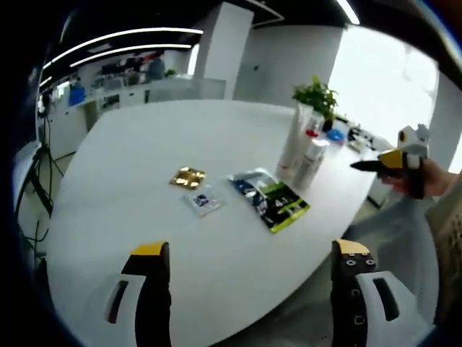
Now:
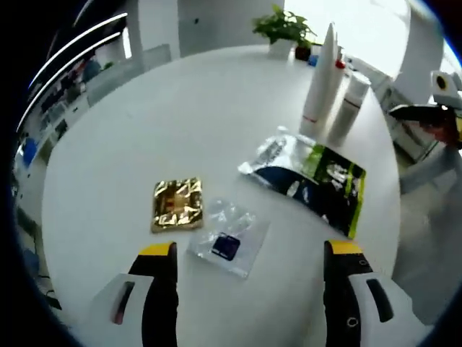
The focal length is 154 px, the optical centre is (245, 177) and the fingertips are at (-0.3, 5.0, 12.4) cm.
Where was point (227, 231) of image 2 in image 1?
[206, 195]
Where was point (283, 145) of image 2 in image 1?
[258, 175]
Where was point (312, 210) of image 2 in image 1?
[254, 208]
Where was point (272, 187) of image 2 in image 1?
[239, 190]
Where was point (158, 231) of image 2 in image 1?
[174, 184]
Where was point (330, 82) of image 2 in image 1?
[298, 142]
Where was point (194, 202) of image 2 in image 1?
[198, 180]
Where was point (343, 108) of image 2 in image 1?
[302, 161]
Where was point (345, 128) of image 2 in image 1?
[303, 176]
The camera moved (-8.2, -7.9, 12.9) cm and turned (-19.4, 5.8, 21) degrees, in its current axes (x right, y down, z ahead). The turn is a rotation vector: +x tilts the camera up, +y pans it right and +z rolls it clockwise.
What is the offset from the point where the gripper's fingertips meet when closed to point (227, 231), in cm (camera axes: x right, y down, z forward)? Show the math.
In image 1: (206, 195)
Lens distortion: small
Without the rotation = (206, 195) rotated by (19.4, -5.8, -21) degrees = (189, 159)
Parallax in y = 159 - 231 = -72 px
Pixels from centre = 159 - 177 = -18 px
Depth = (focal length * move down - pixels from centre * move ahead) / parallax = (154 * (-7.9) - (-18) * 12.9) / (-72) = (-1216.6 - (-232.2)) / (-72) = -984.4 / (-72) = 13.7 cm
Right of the camera ~ -1.7 cm
Down from the camera ~ 5.0 cm
From the fingertips = (right, down, depth) - fingertips = (-1.7, 5.0, 13.7) - (-0.3, 5.0, 12.4) = (-1.4, 0.0, 1.3) cm
Would closing now pinch that exact spot? maybe
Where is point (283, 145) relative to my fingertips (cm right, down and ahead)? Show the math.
In image 1: (258, 175)
Lens distortion: small
Without the rotation = (258, 175) rotated by (19.4, -5.8, -21) degrees = (231, 120)
Parallax in x = 231 - 283 = -52 px
Pixels from centre = 231 - 245 = -14 px
Depth = (focal length * move right - pixels from centre * move ahead) / parallax = (154 * (-8.2) - (-14) * 12.9) / (-52) = (-1262.8 - (-180.6)) / (-52) = -1082.2 / (-52) = 20.8 cm
Right of the camera ~ 5.3 cm
Down from the camera ~ -4.5 cm
From the fingertips = (right, down, depth) - fingertips = (5.3, -4.5, 20.8) - (-0.3, 5.0, 12.4) = (5.6, -9.5, 8.4) cm
Would closing now pinch that exact spot? no
